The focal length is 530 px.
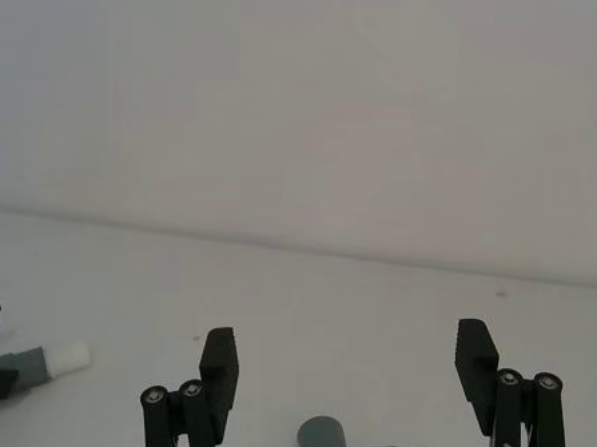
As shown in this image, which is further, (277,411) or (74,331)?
(74,331)

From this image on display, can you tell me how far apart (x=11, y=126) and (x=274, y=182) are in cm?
31.9

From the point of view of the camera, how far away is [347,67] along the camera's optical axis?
0.50 m

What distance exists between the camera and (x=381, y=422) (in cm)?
33.7

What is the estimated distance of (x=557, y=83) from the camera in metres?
0.47

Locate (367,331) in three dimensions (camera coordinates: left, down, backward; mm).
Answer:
(-58, 90, -431)

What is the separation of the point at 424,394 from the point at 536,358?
0.11 metres

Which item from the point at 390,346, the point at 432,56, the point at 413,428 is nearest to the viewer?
the point at 413,428

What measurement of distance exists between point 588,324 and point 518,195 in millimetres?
145

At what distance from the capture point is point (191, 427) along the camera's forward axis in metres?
0.14

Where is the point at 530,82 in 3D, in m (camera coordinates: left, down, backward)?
(-0.215, -0.131, -0.473)

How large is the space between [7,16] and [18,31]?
16 millimetres

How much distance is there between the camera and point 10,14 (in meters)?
0.56

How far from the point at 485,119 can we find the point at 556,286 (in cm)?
18.2

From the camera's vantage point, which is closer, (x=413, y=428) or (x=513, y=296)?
(x=413, y=428)

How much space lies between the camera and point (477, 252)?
56.7 centimetres

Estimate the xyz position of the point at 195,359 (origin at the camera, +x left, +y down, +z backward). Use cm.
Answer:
(7.6, 10.1, -39.2)

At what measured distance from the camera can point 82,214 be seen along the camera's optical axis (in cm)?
66.1

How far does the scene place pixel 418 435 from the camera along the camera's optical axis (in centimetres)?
32.8

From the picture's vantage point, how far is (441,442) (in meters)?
0.32

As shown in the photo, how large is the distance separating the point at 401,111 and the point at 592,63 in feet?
0.57

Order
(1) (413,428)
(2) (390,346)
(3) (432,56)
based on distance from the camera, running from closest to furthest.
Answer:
(1) (413,428) < (2) (390,346) < (3) (432,56)

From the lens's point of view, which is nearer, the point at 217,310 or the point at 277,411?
the point at 277,411
